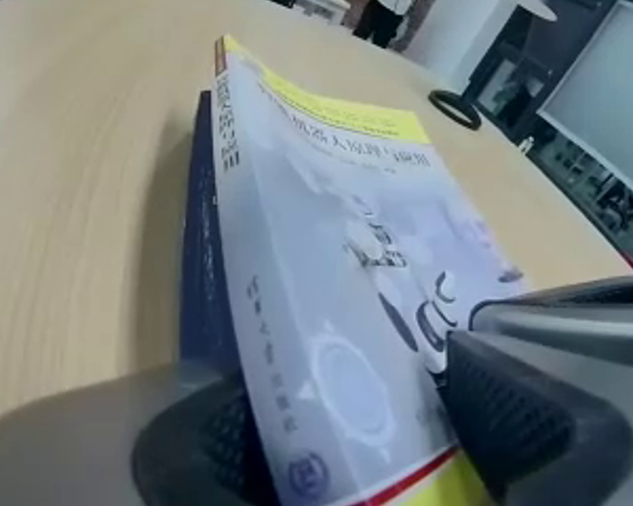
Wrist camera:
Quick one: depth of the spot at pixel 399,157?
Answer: 15.9 centimetres
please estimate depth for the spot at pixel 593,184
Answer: 180.3 centimetres
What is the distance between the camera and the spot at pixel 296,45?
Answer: 50.6 centimetres
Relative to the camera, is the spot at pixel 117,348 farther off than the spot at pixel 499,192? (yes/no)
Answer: No
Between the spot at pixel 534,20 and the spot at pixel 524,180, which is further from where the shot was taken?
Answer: The spot at pixel 534,20
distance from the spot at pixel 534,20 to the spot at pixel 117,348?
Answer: 363.8 centimetres
